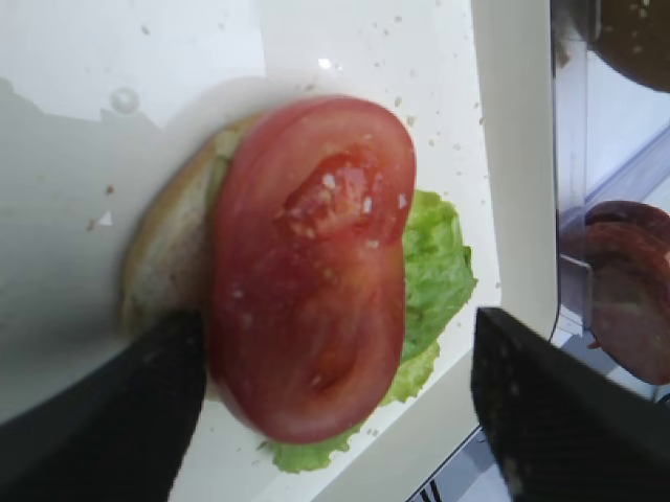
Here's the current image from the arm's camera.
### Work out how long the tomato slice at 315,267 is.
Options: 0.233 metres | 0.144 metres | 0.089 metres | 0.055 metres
0.089 metres

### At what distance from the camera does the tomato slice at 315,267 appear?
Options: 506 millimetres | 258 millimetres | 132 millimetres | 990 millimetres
132 millimetres

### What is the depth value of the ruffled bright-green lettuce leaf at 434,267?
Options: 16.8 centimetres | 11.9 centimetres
16.8 centimetres

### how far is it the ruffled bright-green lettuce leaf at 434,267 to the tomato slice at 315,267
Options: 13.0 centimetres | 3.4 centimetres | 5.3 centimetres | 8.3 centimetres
5.3 centimetres

